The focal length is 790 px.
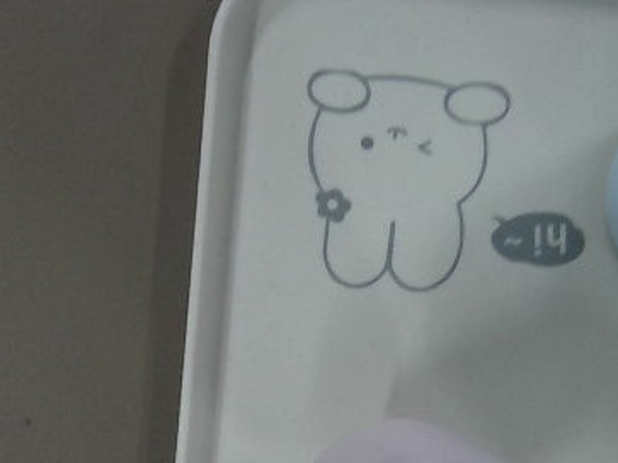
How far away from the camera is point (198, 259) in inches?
9.76

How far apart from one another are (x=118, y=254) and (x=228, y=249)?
3.6cm

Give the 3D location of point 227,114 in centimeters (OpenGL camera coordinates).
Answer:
(-2.6, 3.7, -25.1)

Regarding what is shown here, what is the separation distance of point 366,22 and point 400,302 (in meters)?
0.092

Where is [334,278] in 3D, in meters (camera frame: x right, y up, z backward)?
(0.008, -0.016, -0.264)

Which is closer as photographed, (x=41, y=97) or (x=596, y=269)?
(x=41, y=97)

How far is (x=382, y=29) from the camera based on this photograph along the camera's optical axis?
0.261 m

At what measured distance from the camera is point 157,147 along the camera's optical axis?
256 millimetres

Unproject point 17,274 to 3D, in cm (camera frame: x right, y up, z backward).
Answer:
(-9.5, -1.4, -25.2)

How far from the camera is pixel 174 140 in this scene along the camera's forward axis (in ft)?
0.842

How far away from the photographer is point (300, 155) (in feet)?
0.855

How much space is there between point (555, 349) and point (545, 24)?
108 millimetres

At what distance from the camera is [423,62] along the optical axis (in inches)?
10.37

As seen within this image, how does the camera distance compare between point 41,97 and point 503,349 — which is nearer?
point 41,97

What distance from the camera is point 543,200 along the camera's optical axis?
0.271 m

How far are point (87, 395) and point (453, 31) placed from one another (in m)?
0.170

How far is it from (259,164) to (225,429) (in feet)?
0.293

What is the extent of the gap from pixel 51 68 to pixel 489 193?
0.488ft

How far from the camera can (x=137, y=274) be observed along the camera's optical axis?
0.257 metres

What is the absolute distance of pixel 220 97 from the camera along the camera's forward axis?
24.8 centimetres
